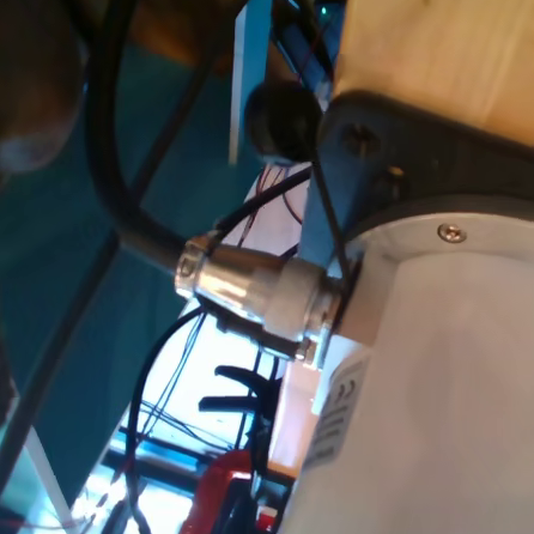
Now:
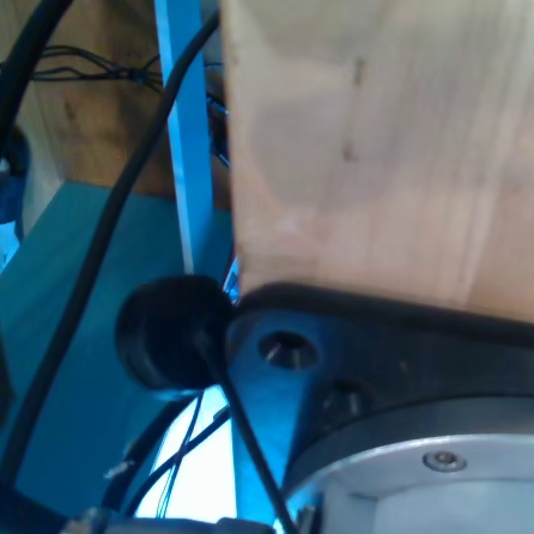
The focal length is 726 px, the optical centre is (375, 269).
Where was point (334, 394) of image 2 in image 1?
[382, 182]
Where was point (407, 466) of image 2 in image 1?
[426, 235]
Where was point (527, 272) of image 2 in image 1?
[529, 104]
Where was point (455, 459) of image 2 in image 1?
[459, 233]
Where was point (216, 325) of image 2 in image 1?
[311, 119]
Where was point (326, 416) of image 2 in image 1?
[375, 197]
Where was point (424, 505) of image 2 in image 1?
[432, 261]
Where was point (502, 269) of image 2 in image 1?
[513, 100]
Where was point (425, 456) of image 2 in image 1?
[440, 228]
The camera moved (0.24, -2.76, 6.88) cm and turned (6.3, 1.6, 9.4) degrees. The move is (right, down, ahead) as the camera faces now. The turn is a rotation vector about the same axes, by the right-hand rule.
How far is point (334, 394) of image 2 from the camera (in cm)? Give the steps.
In image 1: (382, 182)
Lens distortion: small
Corrected for the turn = (382, 182) rotated by (-6.3, -1.6, -9.4) degrees = (354, 264)
Parallax in y = 264 - 394 = -130 px
Pixels from centre = 264 - 269 = -5 px
Depth = (focal length * move down - pixels from centre * move ahead) / parallax = (726 * (-2.76) - (-5) * 6.88) / (-130) = (-2003.76 - (-34.4)) / (-130) = -1969.36 / (-130) = 15.1 cm
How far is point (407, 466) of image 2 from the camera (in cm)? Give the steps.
In image 1: (426, 235)
Lens distortion: small
Corrected for the turn = (426, 235) rotated by (-6.3, -1.6, -9.4) degrees = (406, 308)
Parallax in y = 308 - 466 = -158 px
Pixels from centre = 308 - 269 = 39 px
Depth = (focal length * move down - pixels from centre * move ahead) / parallax = (726 * (-2.76) - 39 * 6.88) / (-158) = (-2003.76 - 268.32) / (-158) = -2272.08 / (-158) = 14.4 cm
